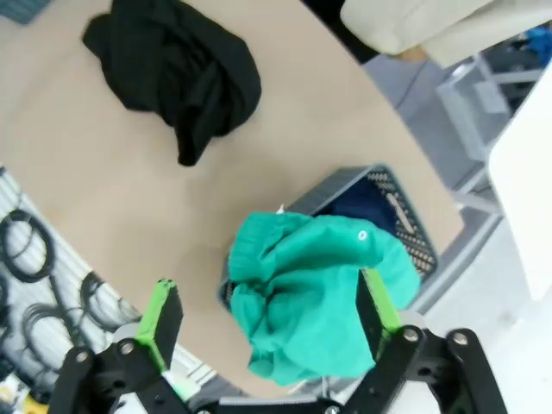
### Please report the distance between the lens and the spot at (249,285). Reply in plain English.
The spot at (249,285) sits about 39.8 centimeters away.

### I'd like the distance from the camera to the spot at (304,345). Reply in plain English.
I'd estimate 33.6 centimeters.

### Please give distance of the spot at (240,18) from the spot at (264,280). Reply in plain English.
approx 41.5 centimeters

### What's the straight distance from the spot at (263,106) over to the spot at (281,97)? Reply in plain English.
Around 3.4 centimeters, point to point.

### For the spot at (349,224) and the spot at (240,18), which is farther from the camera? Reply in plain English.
The spot at (240,18) is further away.

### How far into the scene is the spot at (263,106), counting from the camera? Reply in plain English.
49.1 centimeters.

